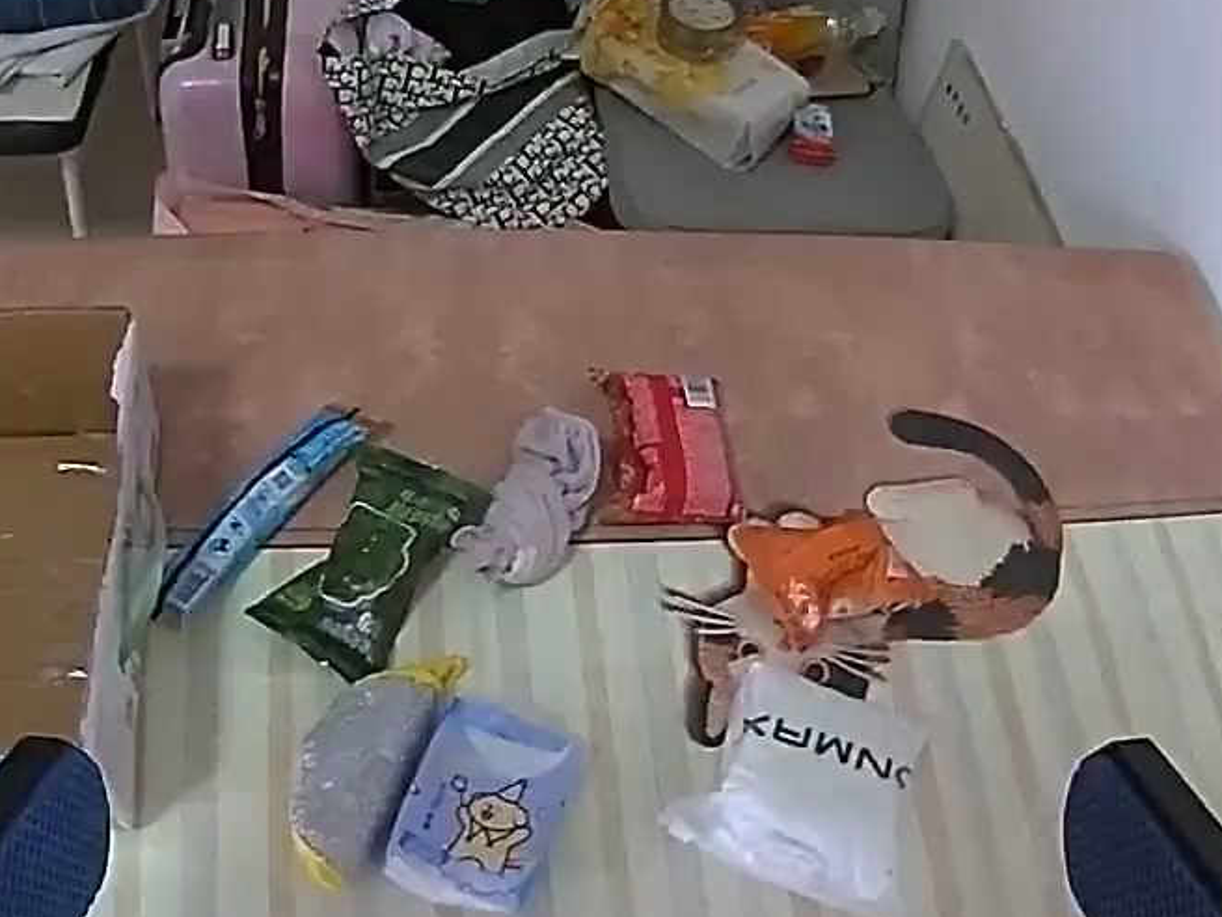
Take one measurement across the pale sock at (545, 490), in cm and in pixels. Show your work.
Real size ≈ 10.3 cm
Opposite edges: (491, 583), (586, 420)
Size in pixels = sqrt((586 - 491)^2 + (583 - 420)^2) = 189 px
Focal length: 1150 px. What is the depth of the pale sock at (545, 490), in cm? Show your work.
Depth = focal length * real size / size in pixels = 1150 * 10.3 / 189 = 62.7 cm
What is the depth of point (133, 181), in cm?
163.0
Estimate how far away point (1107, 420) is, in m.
0.737
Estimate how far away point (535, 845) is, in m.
0.503
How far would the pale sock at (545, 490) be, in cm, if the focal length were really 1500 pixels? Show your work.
Depth = focal length * real size / size in pixels = 1500 * 10.3 / 189 = 81.7 cm
